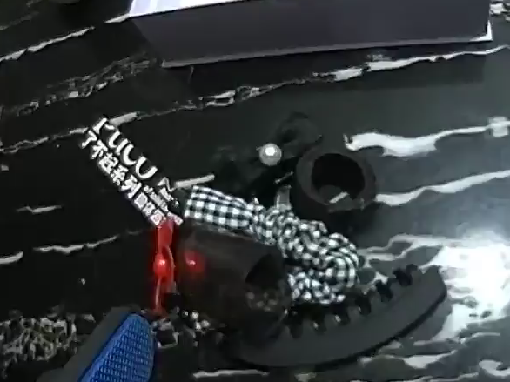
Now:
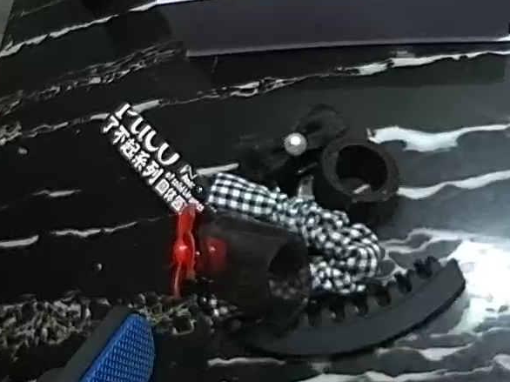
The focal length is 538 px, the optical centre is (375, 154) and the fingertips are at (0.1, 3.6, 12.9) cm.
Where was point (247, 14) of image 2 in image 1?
[220, 23]
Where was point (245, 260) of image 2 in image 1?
[224, 274]
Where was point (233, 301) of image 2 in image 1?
[214, 314]
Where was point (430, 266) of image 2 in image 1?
[410, 274]
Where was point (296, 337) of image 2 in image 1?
[278, 348]
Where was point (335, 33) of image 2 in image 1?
[310, 39]
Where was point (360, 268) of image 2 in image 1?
[339, 278]
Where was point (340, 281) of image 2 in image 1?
[320, 292]
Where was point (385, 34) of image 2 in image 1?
[361, 38]
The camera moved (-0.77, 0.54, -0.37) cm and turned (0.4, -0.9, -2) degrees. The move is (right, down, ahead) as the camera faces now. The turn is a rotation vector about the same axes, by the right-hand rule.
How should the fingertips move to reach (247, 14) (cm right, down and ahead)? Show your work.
Match in image 1: (220, 23)
Lens distortion: too large to triangulate
Estimated depth ≈ 31.9 cm
Right of the camera ≈ -7.9 cm
Down from the camera ≈ -8.7 cm
From the fingertips = (right, down, depth) − fingertips = (-7.9, -8.7, 31.9) − (0.1, 3.6, 12.9) = (-8.0, -12.3, 19.0) cm
Between the fingers? no
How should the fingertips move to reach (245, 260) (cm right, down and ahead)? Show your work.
Match in image 1: (224, 274)
Lens distortion: too large to triangulate
Estimated depth ≈ 23.8 cm
Right of the camera ≈ -6.0 cm
Down from the camera ≈ 4.9 cm
From the fingertips = (right, down, depth) − fingertips = (-6.0, 4.9, 23.8) − (0.1, 3.6, 12.9) = (-6.1, 1.3, 10.9) cm
Between the fingers? no
